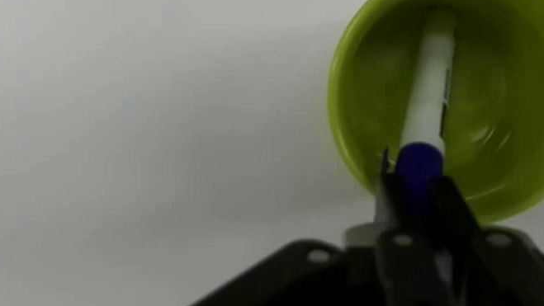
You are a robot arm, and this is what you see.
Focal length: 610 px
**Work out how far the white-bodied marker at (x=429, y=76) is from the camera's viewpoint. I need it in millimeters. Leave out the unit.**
220

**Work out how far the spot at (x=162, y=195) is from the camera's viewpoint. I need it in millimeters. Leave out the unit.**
305

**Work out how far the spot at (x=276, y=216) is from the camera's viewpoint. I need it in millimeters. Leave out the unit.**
300

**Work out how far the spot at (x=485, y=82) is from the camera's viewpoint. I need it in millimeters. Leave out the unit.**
272

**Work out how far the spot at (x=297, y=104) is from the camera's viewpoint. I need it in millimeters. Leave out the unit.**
292

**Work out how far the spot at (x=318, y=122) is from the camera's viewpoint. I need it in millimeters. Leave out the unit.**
292

